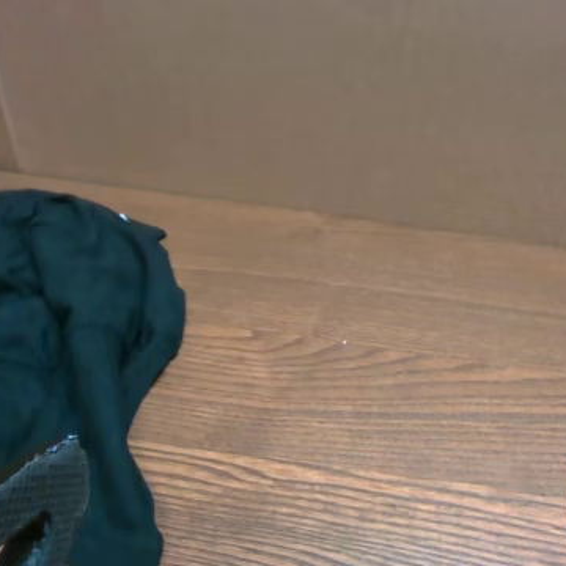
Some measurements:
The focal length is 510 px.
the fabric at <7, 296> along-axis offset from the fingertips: 23 centimeters.
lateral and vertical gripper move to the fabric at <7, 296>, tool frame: Left 22 centimeters and down 9 centimeters.
